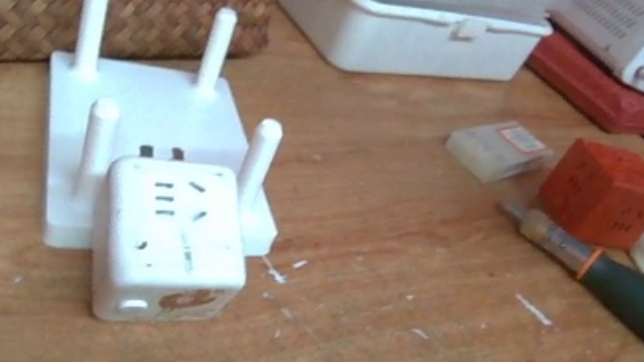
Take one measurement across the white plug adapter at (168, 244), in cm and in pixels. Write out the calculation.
True size ≈ 7.3 cm
Opposite edges: (168, 160), (168, 320)
Apparent size = 320 - 160 = 160 px
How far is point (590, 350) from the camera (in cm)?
38.1
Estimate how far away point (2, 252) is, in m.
0.288
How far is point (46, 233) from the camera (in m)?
0.295
